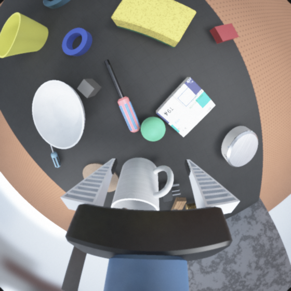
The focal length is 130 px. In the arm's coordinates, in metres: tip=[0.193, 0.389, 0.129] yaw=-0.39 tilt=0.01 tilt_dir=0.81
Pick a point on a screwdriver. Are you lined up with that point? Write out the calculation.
Screwdriver: pixel (124, 102)
Spot straight below the gripper: (151, 140)
Offset right in the picture ≈ -0.041 m
Offset up in the picture ≈ 0.059 m
Picture right, in the arm's axes = (cos(yaw), sin(yaw)) = (cos(-0.39), sin(-0.39)) = (0.925, -0.380)
Picture up, in the arm's axes = (-sin(yaw), cos(yaw)) = (0.380, 0.925)
Move = offset right · picture right + offset up · picture up = -0.041 · (0.925, -0.380) + 0.059 · (0.380, 0.925) = (-0.016, 0.070) m
New position = tip + move = (0.193, 0.389) + (-0.016, 0.070) = (0.177, 0.459) m
Length of the move = √((-0.016)² + 0.070²) = 0.072 m
Lined up (within 0.02 m)? 0.072 ≥ 0.02, so no
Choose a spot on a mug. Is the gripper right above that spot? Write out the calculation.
Mug: pixel (140, 185)
Spot straight below the gripper: (151, 140)
Offset right in the picture ≈ -0.015 m
Offset up in the picture ≈ -0.056 m
Picture right, in the arm's axes = (cos(yaw), sin(yaw)) = (cos(-0.39), sin(-0.39)) = (0.925, -0.380)
Picture up, in the arm's axes = (-sin(yaw), cos(yaw)) = (0.380, 0.925)
Move = offset right · picture right + offset up · picture up = -0.015 · (0.925, -0.380) + (-0.056) · (0.380, 0.925) = (-0.035, -0.046) m
New position = tip + move = (0.193, 0.389) + (-0.035, -0.046) = (0.158, 0.343) m
Length of the move = √((-0.035)² + (-0.046)²) = 0.058 m
Lined up (within 0.02 m)? 0.058 ≥ 0.02, so no
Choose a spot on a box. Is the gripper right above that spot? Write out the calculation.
Box: pixel (185, 106)
Spot straight below the gripper: (151, 140)
Offset right in the picture ≈ 0.052 m
Offset up in the picture ≈ 0.054 m
Picture right, in the arm's axes = (cos(yaw), sin(yaw)) = (cos(-0.39), sin(-0.39)) = (0.925, -0.380)
Picture up, in the arm's axes = (-sin(yaw), cos(yaw)) = (0.380, 0.925)
Move = offset right · picture right + offset up · picture up = 0.052 · (0.925, -0.380) + 0.054 · (0.380, 0.925) = (0.069, 0.030) m
New position = tip + move = (0.193, 0.389) + (0.069, 0.030) = (0.262, 0.419) m
Length of the move = √(0.069² + 0.030²) = 0.075 m
Lined up (within 0.02 m)? 0.075 ≥ 0.02, so no
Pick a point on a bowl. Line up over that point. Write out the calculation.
Bowl: pixel (58, 114)
Spot straight below the gripper: (151, 140)
Offset right in the picture ≈ -0.187 m
Offset up in the picture ≈ 0.044 m
Picture right, in the arm's axes = (cos(yaw), sin(yaw)) = (cos(-0.39), sin(-0.39)) = (0.925, -0.380)
Picture up, in the arm's axes = (-sin(yaw), cos(yaw)) = (0.380, 0.925)
Move = offset right · picture right + offset up · picture up = -0.187 · (0.925, -0.380) + 0.044 · (0.380, 0.925) = (-0.156, 0.112) m
New position = tip + move = (0.193, 0.389) + (-0.156, 0.112) = (0.037, 0.501) m
Length of the move = √((-0.156)² + 0.112²) = 0.192 m
Lined up before moving (within 0.02 m)? 0.192 ≥ 0.02, so no
